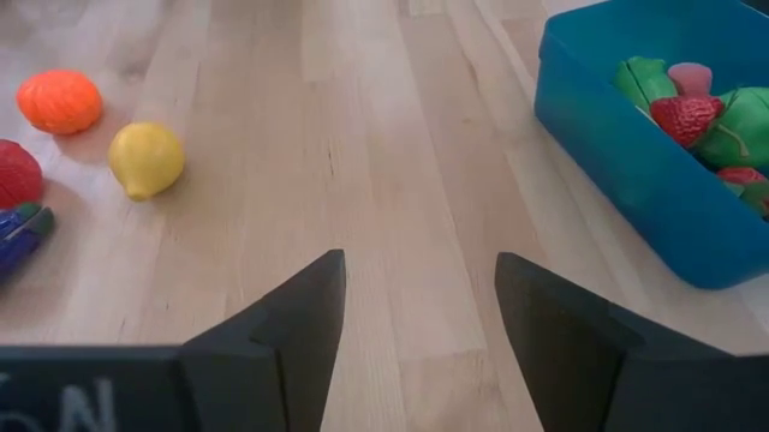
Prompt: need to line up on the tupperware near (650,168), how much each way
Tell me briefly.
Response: Needs 5 inches right and 0 inches up to point at the tupperware near (650,168).

